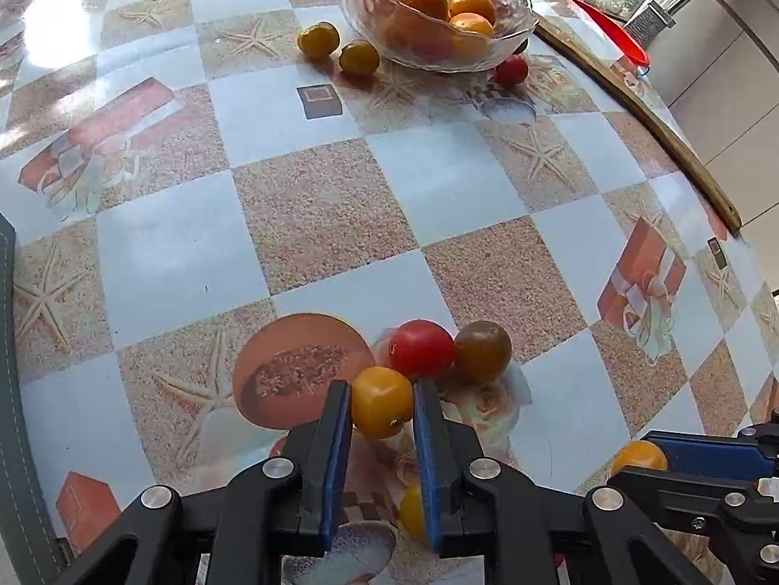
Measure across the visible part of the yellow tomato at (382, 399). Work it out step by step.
Physical size ≈ 2.3 cm
Edges: (382, 366), (382, 437)
Size in the image = 437 - 366 = 71 px
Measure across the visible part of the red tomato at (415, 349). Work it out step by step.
Physical size ≈ 2.4 cm
Edges: (388, 349), (454, 349)
Size in the image = 454 - 388 = 66 px
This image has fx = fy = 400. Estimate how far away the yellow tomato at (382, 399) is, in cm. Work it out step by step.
Depth = focal length × physical size / size in the image = 400 × 2.3 / 71 = 13.0 cm
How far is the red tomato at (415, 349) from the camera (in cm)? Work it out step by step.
Depth = focal length × physical size / size in the image = 400 × 2.4 / 66 = 14.5 cm
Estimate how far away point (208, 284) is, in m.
0.146
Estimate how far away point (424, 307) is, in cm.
16.4
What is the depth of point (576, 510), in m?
0.069
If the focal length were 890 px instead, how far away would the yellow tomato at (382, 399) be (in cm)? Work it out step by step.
Depth = focal length × physical size / size in the image = 890 × 2.3 / 71 = 28.8 cm
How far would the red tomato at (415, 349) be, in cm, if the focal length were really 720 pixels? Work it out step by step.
Depth = focal length × physical size / size in the image = 720 × 2.4 / 66 = 26.2 cm
